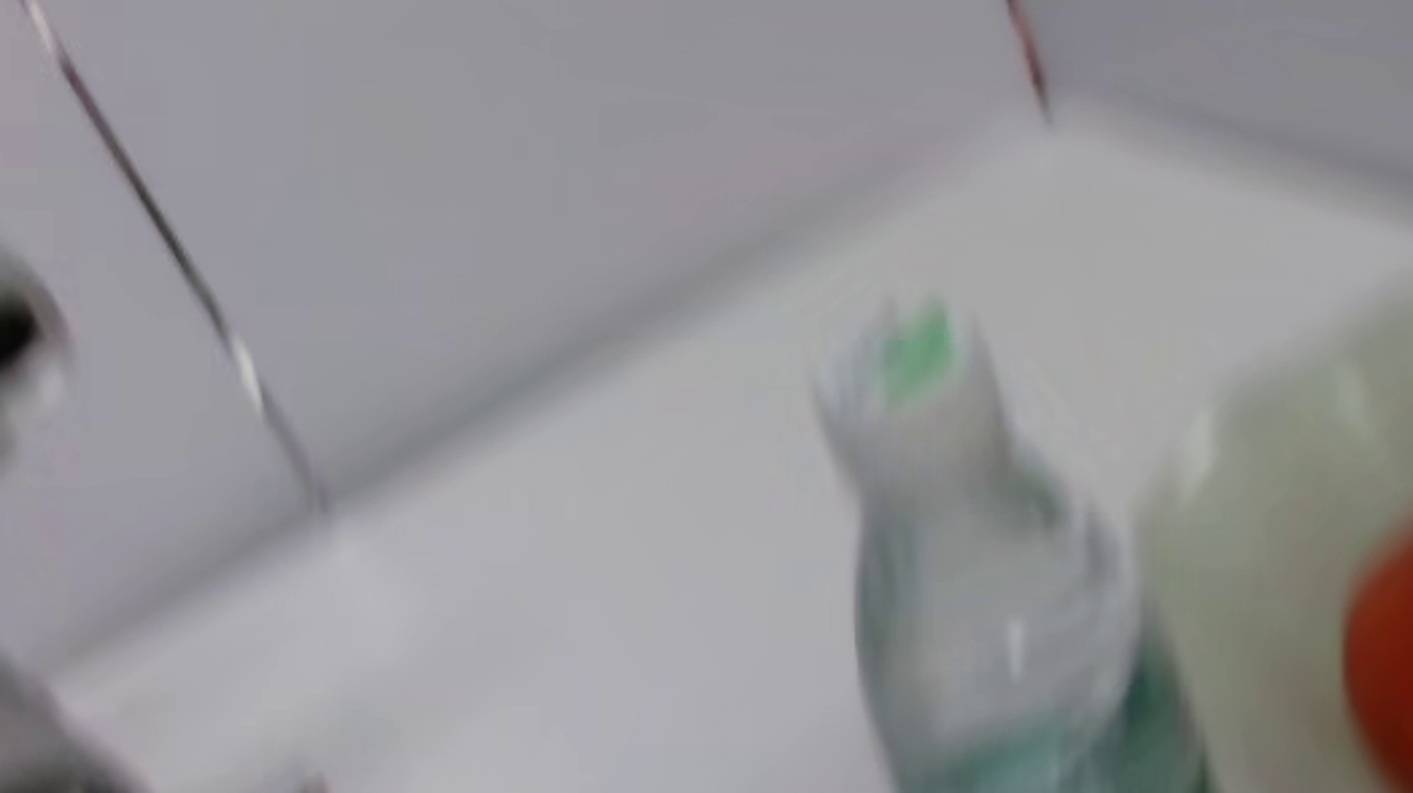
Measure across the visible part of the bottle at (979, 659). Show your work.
Real size: about 5.6 cm
Edge pixels: (866, 701), (1142, 601)
Size in the image = sqrt((1142 - 866)^2 + (701 - 601)^2) = 294 px
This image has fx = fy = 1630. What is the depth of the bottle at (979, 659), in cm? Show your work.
Distance from the camera = focal length * real size / size in the image = 1630 * 5.6 / 294 = 31.0 cm
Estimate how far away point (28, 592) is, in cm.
74.0
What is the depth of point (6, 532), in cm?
73.1
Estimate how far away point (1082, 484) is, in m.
0.573
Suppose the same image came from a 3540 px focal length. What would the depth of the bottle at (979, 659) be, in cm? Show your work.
Distance from the camera = focal length * real size / size in the image = 3540 * 5.6 / 294 = 67.4 cm
